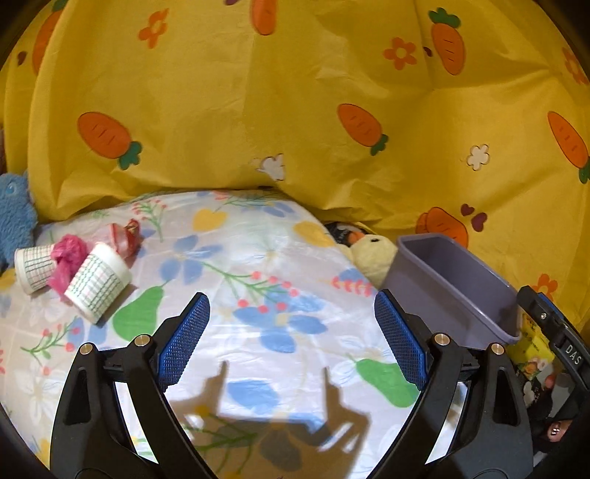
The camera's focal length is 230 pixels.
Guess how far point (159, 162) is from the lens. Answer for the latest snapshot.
Approx. 361 millimetres

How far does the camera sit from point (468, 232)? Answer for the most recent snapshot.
Approx. 426 millimetres

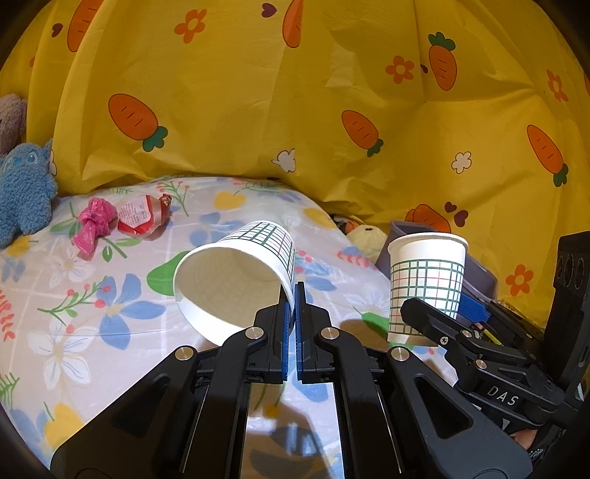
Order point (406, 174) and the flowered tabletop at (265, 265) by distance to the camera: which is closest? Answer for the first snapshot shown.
The flowered tabletop at (265, 265)

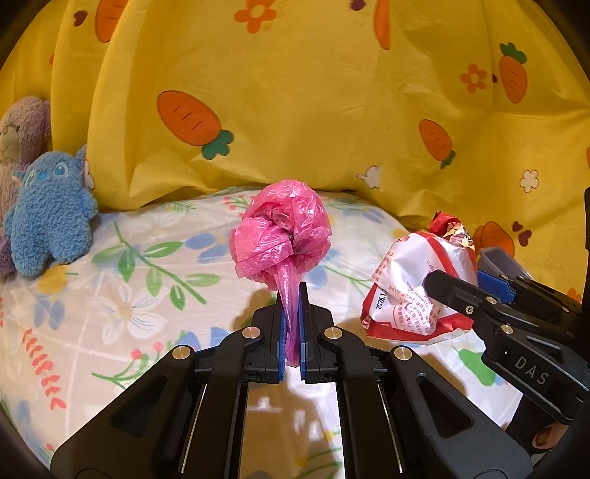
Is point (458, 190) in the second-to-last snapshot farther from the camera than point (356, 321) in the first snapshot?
Yes

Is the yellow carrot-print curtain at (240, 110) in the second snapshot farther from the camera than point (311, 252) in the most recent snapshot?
Yes

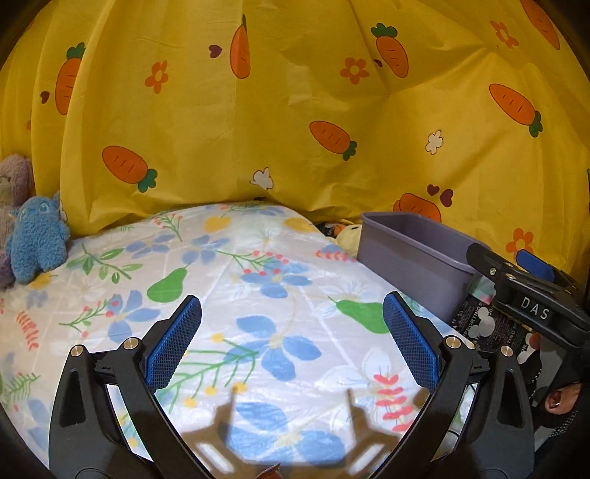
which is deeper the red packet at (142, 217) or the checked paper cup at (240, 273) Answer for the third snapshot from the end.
The red packet

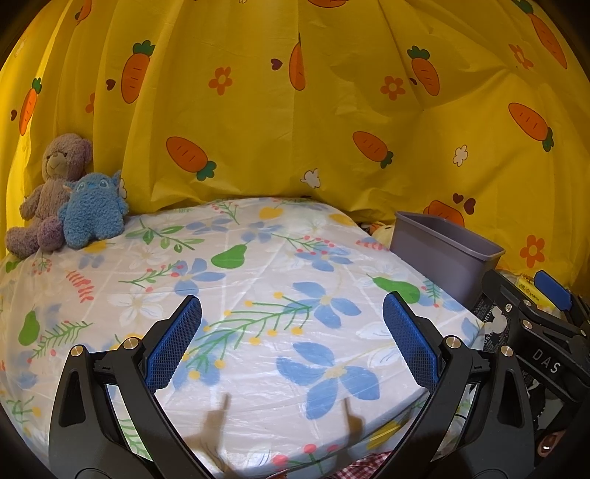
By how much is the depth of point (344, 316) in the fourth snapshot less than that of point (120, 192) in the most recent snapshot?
180 millimetres

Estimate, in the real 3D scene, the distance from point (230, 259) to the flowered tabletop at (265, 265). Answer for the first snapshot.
Approx. 52 millimetres

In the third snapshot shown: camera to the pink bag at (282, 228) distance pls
Approx. 104 millimetres

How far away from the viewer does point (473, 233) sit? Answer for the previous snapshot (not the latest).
Approx. 444 millimetres

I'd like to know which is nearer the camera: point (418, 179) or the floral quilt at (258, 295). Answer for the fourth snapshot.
The floral quilt at (258, 295)

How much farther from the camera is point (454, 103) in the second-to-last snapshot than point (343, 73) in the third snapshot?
126 millimetres

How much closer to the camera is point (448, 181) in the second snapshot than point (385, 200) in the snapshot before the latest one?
169 millimetres

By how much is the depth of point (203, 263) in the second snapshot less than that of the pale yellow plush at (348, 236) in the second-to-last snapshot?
402 millimetres

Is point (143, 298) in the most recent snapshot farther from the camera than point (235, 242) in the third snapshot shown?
Yes

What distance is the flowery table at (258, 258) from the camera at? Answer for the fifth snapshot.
Approx. 388 millimetres

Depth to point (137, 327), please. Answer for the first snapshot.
Approx. 186 millimetres

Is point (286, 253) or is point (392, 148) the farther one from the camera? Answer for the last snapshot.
Point (392, 148)

